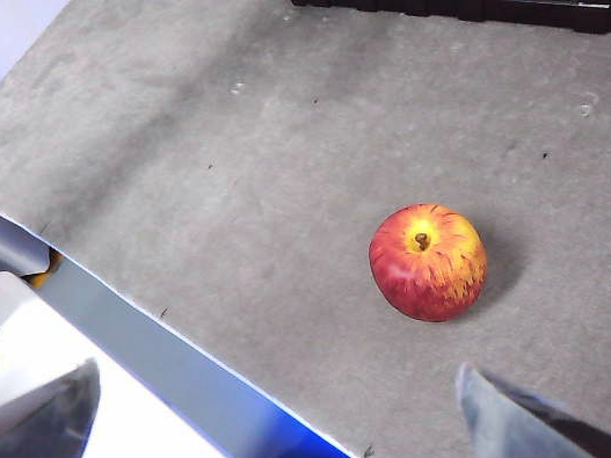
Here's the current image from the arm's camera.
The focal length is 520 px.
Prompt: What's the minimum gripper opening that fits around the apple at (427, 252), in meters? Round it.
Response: about 0.07 m

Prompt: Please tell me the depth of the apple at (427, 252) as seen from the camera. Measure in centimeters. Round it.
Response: about 31 cm

